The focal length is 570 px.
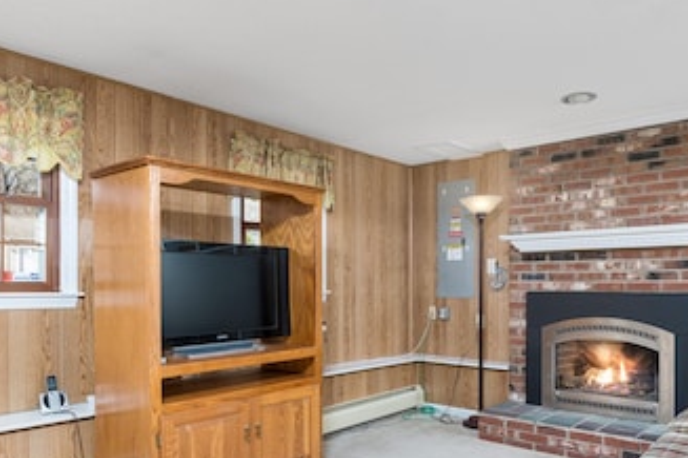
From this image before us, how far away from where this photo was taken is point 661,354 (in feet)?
12.1

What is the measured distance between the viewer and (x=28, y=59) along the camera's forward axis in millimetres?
3183

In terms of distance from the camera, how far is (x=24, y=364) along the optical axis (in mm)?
2998

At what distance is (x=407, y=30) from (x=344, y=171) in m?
2.22

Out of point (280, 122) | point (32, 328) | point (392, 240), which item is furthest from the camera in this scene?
point (392, 240)

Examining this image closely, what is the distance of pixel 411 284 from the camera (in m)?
5.34

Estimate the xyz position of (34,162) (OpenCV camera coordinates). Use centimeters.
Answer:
(-156, -32, 314)

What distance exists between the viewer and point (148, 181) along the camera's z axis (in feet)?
9.17

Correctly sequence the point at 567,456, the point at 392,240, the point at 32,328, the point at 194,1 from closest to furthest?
the point at 194,1 → the point at 32,328 → the point at 567,456 → the point at 392,240

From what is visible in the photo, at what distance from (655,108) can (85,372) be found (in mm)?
3856

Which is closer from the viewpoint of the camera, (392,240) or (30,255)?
(30,255)

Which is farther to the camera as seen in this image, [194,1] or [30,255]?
[30,255]

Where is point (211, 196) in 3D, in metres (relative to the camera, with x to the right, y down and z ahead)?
(-0.82, -0.19, 3.77)

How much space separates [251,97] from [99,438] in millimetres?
2145

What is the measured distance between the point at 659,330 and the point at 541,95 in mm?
1841

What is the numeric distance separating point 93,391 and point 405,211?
312 centimetres

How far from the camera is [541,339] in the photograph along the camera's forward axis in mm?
4279

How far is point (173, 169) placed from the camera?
285 centimetres

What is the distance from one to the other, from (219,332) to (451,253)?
254cm

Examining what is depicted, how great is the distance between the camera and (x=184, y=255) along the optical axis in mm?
3114

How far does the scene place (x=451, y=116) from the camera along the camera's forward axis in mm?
3963

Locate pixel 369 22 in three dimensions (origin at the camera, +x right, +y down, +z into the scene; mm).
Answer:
(131, -909, 2623)

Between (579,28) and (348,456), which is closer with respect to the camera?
(579,28)
